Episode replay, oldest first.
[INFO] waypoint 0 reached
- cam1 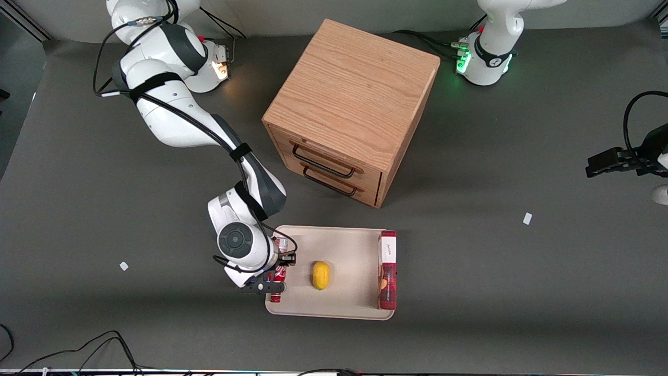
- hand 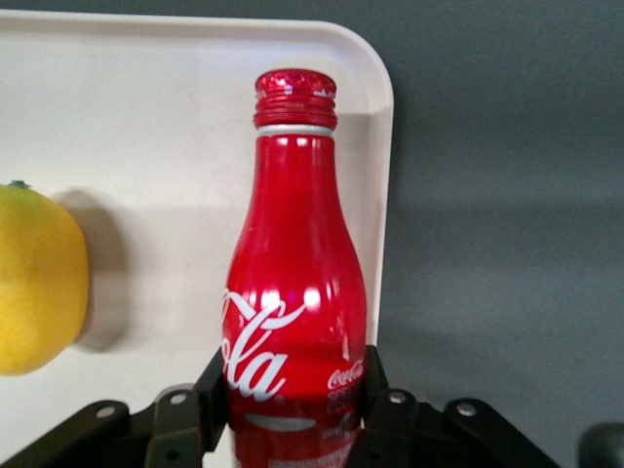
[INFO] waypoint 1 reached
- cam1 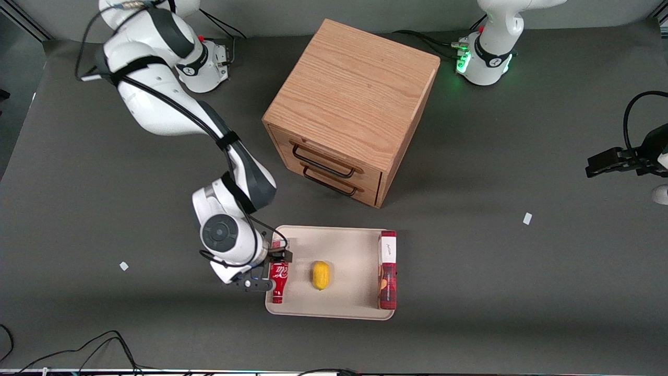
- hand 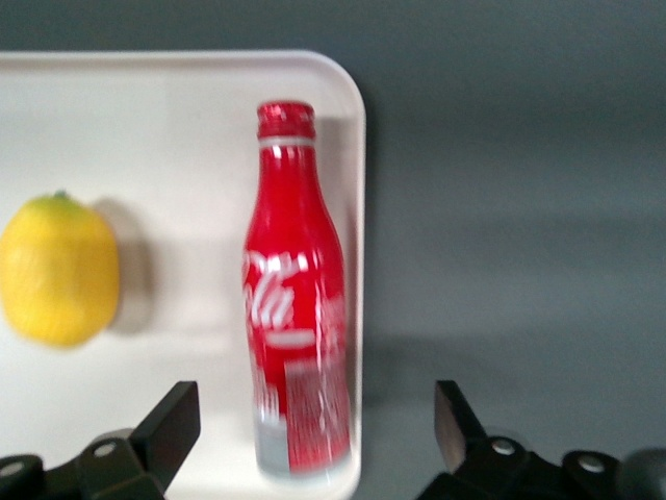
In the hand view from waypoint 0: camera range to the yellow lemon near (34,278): 15cm
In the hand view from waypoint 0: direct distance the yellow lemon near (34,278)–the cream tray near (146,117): 9cm
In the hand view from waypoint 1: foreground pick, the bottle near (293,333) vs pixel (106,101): the bottle near (293,333)
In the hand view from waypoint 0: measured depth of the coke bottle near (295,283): 11cm
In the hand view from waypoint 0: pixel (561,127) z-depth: 17cm
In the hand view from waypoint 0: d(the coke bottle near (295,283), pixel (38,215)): 12cm
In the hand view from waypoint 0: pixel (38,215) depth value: 16cm
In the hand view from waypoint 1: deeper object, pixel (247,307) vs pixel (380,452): pixel (380,452)
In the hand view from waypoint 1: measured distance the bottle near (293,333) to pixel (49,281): 12cm
